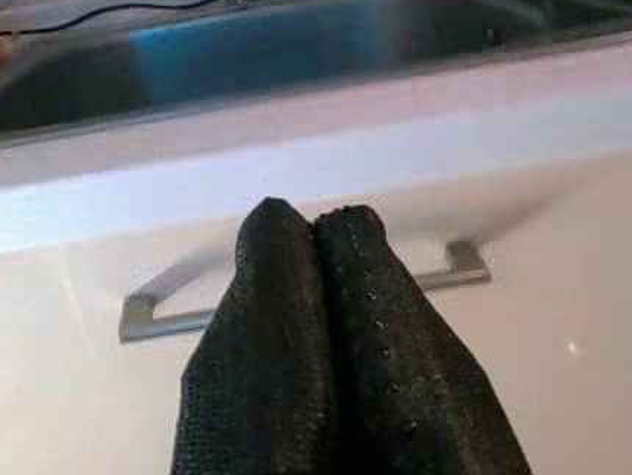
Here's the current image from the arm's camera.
What's the camera's distance to the drawer handle located at (469, 262)?
Answer:
Estimated at 32.4 cm.
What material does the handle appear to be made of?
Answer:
Brushed metal.
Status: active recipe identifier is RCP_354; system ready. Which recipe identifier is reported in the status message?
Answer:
The reported recipe identifier is RCP_354.
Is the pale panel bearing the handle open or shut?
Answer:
The panel appears to be shut.
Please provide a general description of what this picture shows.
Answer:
The picture shows two dark, textured gripper fingers in front of a pale cabinet front with a bar handle, below a light-coloured edge and a dark surface.
